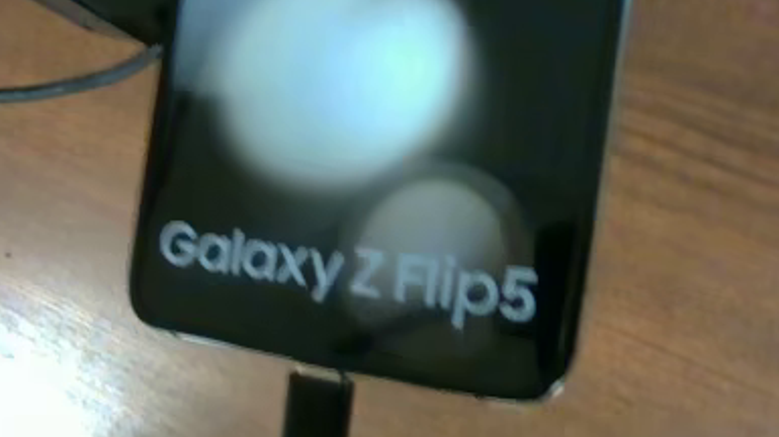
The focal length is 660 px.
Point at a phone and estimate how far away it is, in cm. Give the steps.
Position in the image: (385, 108)
Endpoints: (161, 83), (603, 153)
Size in pixels = √((603 - 161)² + (153 - 83)²) = 448 px
True size ≈ 6.8 cm
Depth = focal length × true size / size in pixels = 660 × 6.8 / 448 = 10.0 cm
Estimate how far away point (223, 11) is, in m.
0.103
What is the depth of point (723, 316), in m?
0.265
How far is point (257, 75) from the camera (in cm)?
10.1
